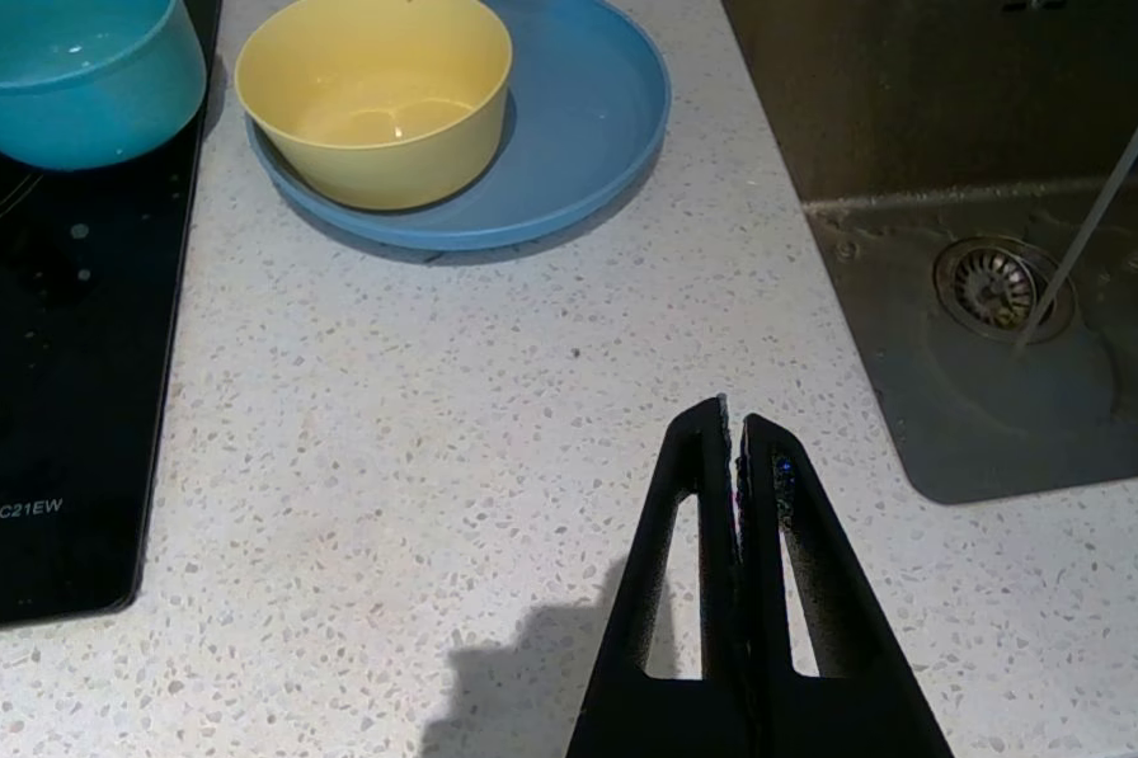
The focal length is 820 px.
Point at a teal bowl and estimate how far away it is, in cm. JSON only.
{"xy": [69, 78], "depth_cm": 32.6}
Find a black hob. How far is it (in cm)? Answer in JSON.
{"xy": [1, 262], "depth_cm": 34.8}
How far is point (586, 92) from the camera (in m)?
0.41
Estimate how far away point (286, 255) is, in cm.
35.8
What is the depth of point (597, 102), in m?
0.41
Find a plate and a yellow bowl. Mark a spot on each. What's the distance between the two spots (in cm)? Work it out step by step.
Plate: at (588, 84), depth: about 41.2 cm
Yellow bowl: at (368, 74), depth: about 39.6 cm
Gap in the image plane: about 10.6 cm
Depth gap = 41.2 - 39.6 = 1.6 cm
Straight-line distance = sqrt(gap in the image plane^2 + depth gap^2) = sqrt(10.6^2 + 1.6^2) = 10.7 cm
